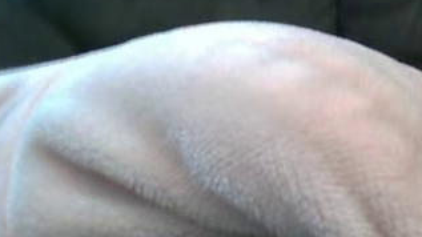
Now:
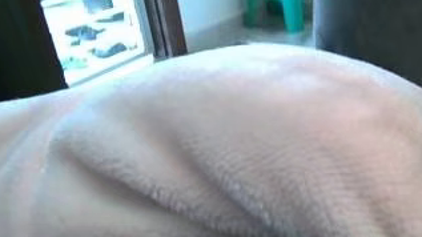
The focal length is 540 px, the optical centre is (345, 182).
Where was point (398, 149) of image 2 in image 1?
moved
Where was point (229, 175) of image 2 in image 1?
moved
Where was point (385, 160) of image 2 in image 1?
moved
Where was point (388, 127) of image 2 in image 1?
moved
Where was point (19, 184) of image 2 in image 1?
moved
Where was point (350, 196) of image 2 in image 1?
moved
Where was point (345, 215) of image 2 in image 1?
moved
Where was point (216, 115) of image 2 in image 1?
moved
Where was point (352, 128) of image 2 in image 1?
moved
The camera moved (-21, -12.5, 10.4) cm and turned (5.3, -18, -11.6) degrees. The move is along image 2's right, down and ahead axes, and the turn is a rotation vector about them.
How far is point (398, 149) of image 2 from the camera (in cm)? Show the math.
Same point in image 1: it moved, so can't triangulate
Depth ≈ 6.4 cm
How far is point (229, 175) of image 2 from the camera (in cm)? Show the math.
Same point in image 1: it moved, so can't triangulate
Depth ≈ 6.5 cm
